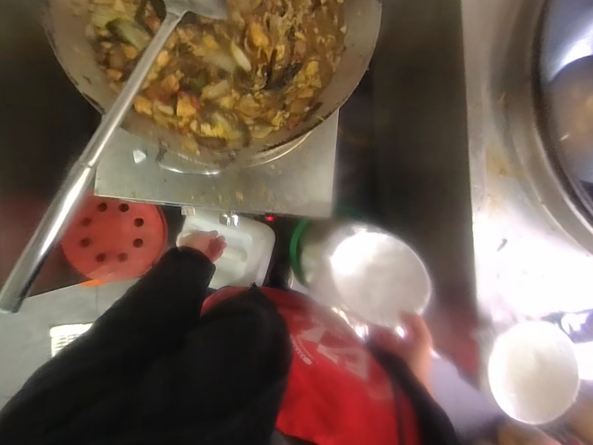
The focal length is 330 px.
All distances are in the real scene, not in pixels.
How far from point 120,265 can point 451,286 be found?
0.963 metres

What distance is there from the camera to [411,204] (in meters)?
0.914

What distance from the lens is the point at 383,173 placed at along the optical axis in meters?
1.106

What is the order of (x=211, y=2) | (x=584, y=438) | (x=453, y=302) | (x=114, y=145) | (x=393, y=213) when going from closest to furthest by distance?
(x=211, y=2) → (x=114, y=145) → (x=453, y=302) → (x=393, y=213) → (x=584, y=438)

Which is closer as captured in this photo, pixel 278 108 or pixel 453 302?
pixel 278 108

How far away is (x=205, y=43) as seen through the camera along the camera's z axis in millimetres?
529

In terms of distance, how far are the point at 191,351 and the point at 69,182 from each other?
30.3 centimetres

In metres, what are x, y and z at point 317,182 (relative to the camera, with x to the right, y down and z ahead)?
(0.046, -0.087, 0.711)

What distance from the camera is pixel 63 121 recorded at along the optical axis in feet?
3.688

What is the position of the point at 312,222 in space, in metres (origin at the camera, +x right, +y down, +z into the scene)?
(0.051, -0.001, 1.045)

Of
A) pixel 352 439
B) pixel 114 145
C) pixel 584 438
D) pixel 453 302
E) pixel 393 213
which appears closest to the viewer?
pixel 352 439

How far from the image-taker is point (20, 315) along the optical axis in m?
1.322

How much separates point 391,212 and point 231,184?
559mm

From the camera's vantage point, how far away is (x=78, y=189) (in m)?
0.426

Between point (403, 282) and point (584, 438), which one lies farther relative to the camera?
point (584, 438)

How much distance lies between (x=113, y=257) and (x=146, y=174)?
20.37 inches

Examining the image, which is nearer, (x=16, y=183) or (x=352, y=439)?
(x=352, y=439)

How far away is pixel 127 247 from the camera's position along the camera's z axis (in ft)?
3.458

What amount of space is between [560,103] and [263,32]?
3.046 feet

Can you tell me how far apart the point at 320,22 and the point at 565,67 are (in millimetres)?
820

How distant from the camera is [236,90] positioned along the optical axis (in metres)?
0.527

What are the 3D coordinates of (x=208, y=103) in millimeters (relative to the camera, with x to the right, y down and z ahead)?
(-141, -192, 526)

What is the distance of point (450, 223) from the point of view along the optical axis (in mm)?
725
